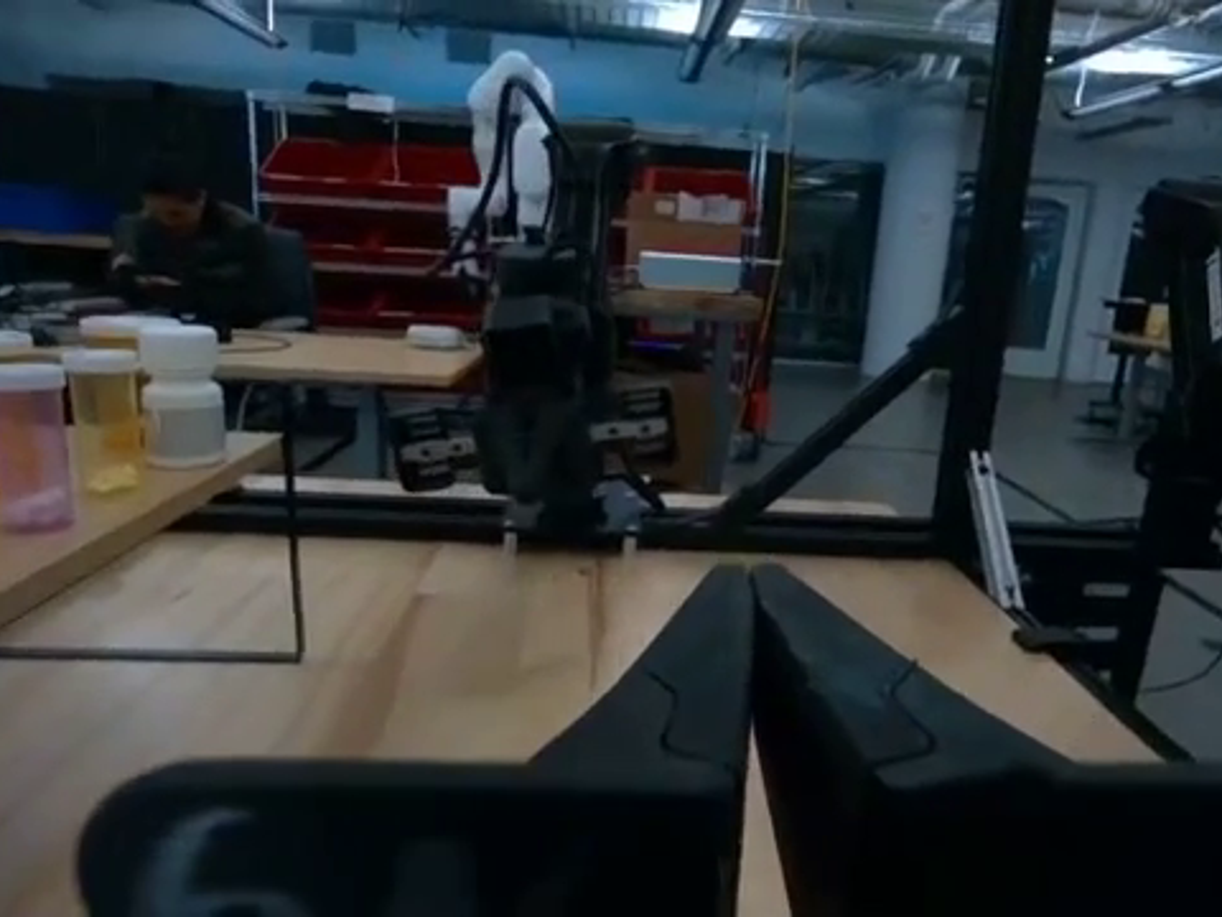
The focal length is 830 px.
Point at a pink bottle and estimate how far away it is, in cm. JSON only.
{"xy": [21, 385], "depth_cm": 30.3}
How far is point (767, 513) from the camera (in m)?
0.867
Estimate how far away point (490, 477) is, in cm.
53.4
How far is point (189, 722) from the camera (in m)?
0.453
